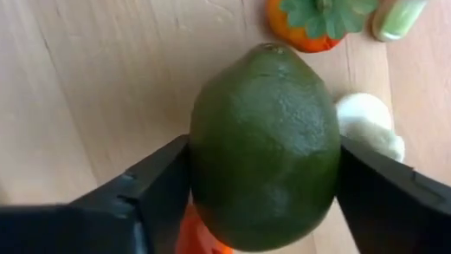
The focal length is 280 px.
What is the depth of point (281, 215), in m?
0.080
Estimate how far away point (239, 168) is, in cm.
7.9
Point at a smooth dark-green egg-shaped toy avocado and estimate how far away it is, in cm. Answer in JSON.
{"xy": [263, 146], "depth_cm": 7.7}
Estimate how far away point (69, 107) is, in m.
0.123
